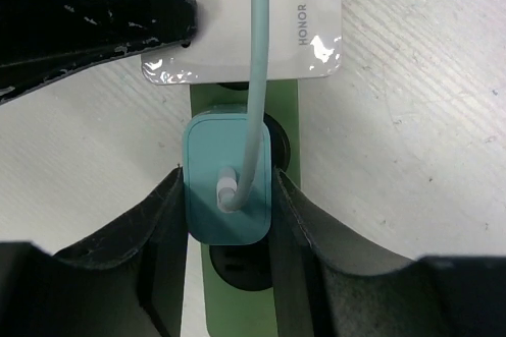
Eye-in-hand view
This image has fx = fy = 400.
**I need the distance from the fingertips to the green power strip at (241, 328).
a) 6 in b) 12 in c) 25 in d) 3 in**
d

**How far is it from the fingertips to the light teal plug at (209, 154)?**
1 in

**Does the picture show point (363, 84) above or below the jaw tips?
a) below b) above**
b

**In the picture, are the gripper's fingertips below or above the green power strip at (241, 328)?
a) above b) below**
a

